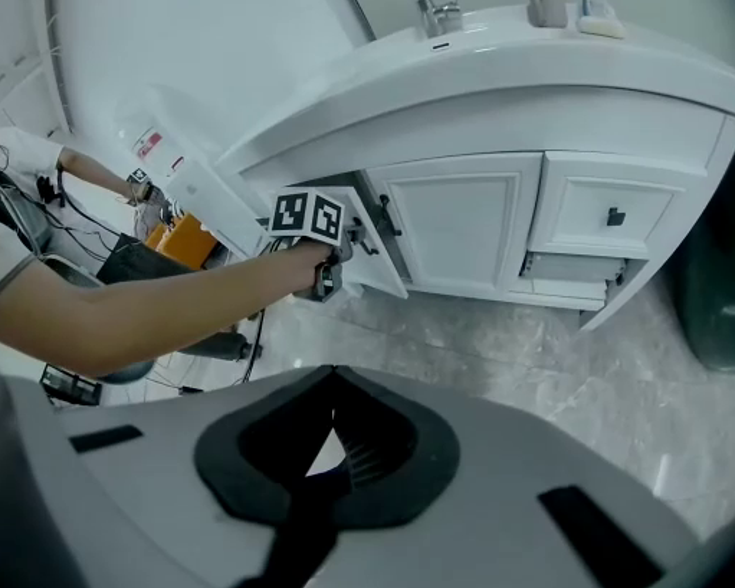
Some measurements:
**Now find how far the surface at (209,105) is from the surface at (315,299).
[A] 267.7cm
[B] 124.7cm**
B

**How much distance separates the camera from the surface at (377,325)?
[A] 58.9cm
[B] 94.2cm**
B

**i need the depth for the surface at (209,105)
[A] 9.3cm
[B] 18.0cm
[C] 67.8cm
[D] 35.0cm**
C

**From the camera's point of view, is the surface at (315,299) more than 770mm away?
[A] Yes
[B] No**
B

